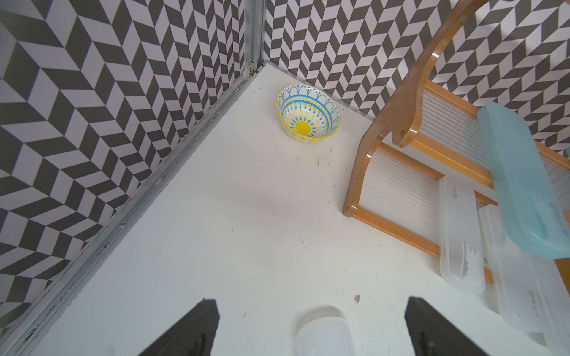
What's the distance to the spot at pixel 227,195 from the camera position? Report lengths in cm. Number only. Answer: 32.0
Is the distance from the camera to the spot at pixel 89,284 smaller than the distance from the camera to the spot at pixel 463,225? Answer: yes
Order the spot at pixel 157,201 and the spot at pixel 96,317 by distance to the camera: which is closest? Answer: spot at pixel 96,317
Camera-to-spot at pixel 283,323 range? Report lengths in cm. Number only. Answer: 26.7
